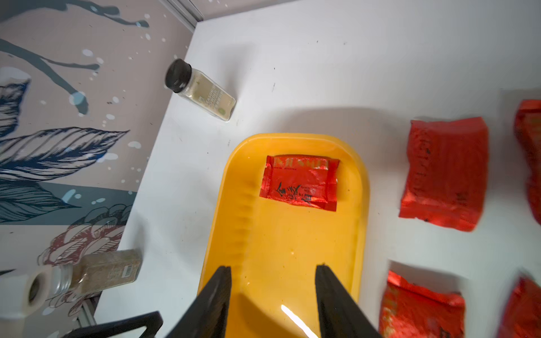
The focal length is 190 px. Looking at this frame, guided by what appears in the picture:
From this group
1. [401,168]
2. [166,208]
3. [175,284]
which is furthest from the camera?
[166,208]

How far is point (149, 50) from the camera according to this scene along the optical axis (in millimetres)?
445

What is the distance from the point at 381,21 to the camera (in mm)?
242

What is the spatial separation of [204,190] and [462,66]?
1.215 ft

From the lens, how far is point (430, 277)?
173mm

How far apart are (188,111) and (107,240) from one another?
1.238ft

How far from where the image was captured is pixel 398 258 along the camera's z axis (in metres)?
0.187

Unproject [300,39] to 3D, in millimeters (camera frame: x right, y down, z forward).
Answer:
(47, -188, 300)

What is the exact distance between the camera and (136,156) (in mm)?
480

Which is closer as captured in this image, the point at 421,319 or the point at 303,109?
the point at 421,319

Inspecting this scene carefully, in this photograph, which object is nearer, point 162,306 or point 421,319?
point 421,319

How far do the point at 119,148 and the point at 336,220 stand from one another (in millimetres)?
503

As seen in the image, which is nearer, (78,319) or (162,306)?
(162,306)

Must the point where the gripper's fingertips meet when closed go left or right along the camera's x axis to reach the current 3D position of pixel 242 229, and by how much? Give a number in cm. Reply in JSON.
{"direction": "left", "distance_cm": 3.9}

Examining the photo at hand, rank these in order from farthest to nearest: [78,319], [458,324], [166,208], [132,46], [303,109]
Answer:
1. [78,319]
2. [132,46]
3. [166,208]
4. [303,109]
5. [458,324]

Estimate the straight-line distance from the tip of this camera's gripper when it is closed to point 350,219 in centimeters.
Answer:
14.4

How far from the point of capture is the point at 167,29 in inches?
18.20

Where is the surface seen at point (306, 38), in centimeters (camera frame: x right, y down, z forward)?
(5.5, -18.6, 29.4)

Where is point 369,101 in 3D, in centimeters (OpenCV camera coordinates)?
(11.9, -7.4, 22.9)

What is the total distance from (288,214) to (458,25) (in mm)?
269

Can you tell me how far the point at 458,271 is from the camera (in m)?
0.165

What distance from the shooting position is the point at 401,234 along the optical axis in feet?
0.622

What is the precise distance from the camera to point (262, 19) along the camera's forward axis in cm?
35.2

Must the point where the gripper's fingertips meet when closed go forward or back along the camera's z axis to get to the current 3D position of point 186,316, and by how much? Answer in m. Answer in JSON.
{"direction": "back", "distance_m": 0.032}

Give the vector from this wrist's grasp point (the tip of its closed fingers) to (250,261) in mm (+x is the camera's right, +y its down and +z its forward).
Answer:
(-28, 70, 165)

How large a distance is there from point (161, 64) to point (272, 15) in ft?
0.997
